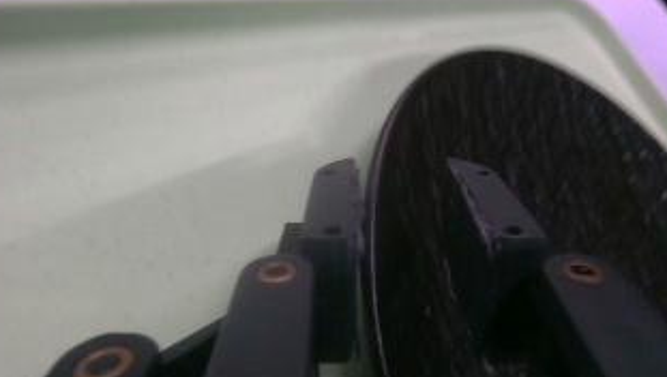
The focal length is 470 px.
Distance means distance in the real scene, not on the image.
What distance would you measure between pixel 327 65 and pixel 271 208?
0.190 ft

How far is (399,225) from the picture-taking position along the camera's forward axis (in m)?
0.114

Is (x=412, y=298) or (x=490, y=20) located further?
(x=490, y=20)

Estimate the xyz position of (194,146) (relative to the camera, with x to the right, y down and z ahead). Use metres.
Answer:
(-0.035, -0.011, 0.117)

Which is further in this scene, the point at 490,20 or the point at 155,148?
the point at 490,20

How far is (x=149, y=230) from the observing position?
0.103m

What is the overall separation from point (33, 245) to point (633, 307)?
0.102 metres

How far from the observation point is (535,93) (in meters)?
0.181

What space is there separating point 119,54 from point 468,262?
0.316 ft

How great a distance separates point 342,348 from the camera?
7.6cm

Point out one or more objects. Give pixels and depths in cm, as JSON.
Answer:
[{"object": "plate", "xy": [588, 191], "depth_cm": 18.2}, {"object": "tray", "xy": [116, 159], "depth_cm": 10.6}]

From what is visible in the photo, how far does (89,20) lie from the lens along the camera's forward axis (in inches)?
4.35

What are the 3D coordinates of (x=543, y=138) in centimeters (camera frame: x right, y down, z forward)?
(8.3, -2.0, 17.9)

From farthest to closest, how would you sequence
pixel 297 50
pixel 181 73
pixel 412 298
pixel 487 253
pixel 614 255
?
1. pixel 614 255
2. pixel 297 50
3. pixel 181 73
4. pixel 412 298
5. pixel 487 253

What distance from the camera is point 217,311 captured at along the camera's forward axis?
10.4 cm

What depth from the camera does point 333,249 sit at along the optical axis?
7.4 cm

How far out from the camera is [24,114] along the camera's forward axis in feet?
0.329

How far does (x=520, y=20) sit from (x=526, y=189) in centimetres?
12.2
